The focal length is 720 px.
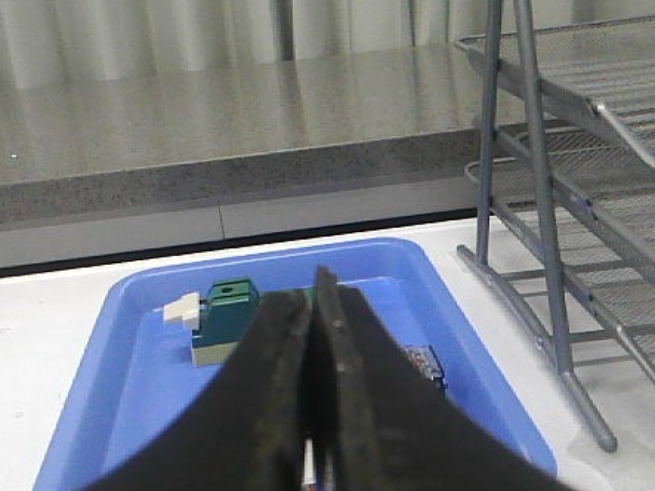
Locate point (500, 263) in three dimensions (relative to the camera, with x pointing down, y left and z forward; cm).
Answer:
(1.5, -14.9, 63.4)

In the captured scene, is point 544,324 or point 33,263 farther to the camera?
point 33,263

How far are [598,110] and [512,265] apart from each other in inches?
10.70

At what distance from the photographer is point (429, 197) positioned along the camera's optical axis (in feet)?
2.462

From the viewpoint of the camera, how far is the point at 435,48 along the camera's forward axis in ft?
4.134

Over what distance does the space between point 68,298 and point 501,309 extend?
15.09 inches

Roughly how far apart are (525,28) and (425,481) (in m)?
0.412

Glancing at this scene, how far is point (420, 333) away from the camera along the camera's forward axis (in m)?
0.548

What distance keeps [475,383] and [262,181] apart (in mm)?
345

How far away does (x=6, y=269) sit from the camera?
736mm

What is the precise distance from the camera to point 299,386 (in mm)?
94

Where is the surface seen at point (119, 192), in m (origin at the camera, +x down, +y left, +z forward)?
(-0.052, 0.205, 0.709)

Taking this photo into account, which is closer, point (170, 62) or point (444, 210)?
point (444, 210)

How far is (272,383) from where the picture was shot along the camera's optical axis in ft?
0.284

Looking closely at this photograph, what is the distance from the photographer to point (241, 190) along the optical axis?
28.49 inches

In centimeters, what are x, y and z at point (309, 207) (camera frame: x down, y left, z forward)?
(-3.9, 1.8, 74.2)

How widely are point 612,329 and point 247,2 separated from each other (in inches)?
40.20

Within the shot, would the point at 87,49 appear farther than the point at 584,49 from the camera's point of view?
Yes

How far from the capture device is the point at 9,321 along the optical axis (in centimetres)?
63.9

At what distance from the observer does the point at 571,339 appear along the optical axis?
499 mm

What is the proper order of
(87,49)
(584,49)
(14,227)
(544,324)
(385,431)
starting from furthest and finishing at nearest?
(87,49)
(14,227)
(584,49)
(544,324)
(385,431)

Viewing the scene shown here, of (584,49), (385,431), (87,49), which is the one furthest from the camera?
(87,49)

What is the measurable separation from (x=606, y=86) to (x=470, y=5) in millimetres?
794
